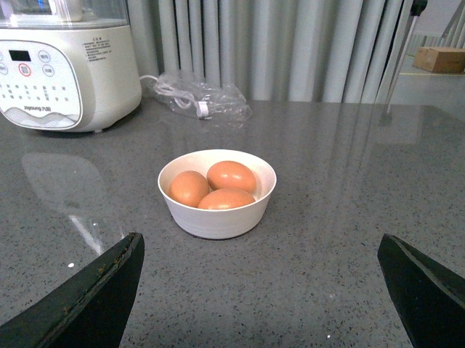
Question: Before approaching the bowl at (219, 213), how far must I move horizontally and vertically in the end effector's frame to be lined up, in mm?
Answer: left: 20 mm, down: 81 mm

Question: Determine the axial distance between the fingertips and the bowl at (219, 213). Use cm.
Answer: ~12.3 cm

